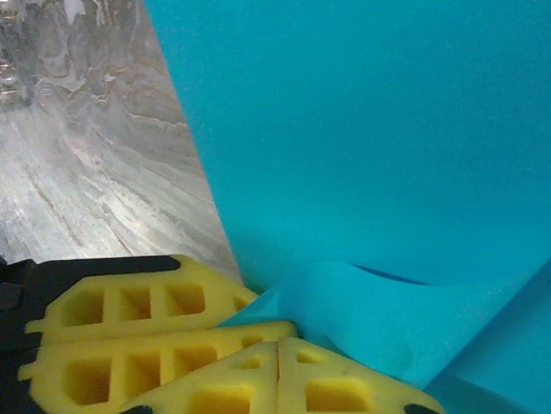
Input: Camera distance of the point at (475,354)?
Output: 7.7 centimeters
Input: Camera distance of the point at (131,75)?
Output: 14.5 centimeters
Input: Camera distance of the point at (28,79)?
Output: 24.7 centimeters
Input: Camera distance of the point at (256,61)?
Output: 9.8 centimeters
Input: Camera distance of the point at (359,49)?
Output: 7.6 centimeters
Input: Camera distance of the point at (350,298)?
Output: 9.4 centimeters
